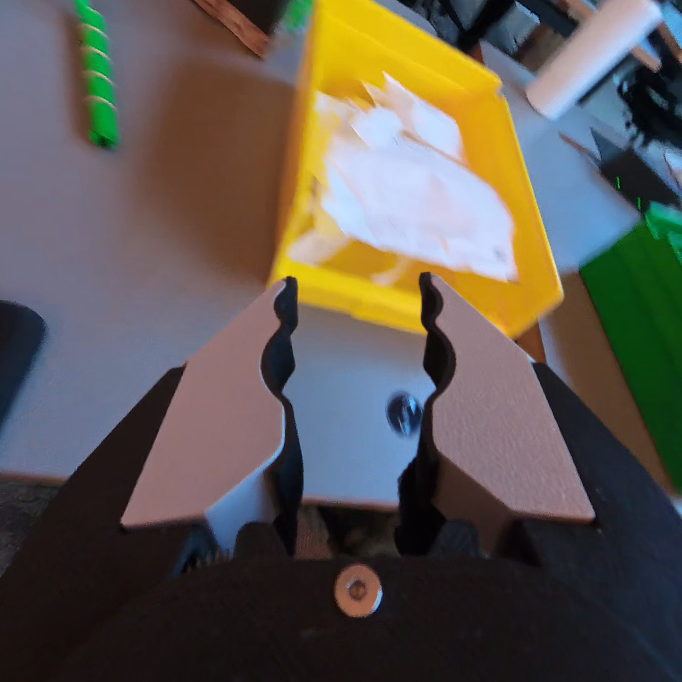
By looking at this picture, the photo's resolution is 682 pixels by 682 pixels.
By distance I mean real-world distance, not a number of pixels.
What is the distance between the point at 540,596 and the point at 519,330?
0.294 metres

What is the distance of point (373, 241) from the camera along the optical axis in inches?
10.54

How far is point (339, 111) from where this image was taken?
1.064 feet

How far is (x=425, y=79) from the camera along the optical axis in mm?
406

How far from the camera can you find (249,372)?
9.3 cm

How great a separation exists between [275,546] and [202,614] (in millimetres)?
12

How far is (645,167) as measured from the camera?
0.600 m

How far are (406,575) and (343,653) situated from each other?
0.011 metres

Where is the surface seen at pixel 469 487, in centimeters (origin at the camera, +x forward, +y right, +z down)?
(6.8, 2.2, 2.4)

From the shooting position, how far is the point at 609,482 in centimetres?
6.6

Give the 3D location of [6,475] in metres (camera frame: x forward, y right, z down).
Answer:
(0.206, -0.159, 0.063)

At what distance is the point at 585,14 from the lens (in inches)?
55.45

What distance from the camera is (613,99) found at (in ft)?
8.784

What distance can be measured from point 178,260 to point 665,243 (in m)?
0.446

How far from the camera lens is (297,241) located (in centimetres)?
27.2

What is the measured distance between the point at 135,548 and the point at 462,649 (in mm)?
47

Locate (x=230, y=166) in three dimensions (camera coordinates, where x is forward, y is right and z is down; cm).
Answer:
(33.5, -9.3, -15.0)
